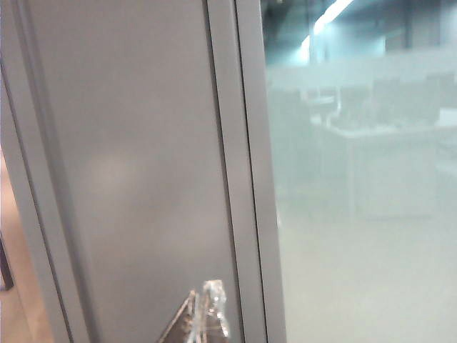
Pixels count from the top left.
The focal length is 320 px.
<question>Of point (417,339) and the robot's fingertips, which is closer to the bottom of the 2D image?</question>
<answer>point (417,339)</answer>
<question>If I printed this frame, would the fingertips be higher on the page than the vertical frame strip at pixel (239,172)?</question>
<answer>no</answer>
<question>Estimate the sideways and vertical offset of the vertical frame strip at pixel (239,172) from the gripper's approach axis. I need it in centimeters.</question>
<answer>1.2 cm right, then 10.6 cm down</answer>
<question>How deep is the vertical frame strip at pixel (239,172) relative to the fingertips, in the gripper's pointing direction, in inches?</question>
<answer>9.4 in</answer>
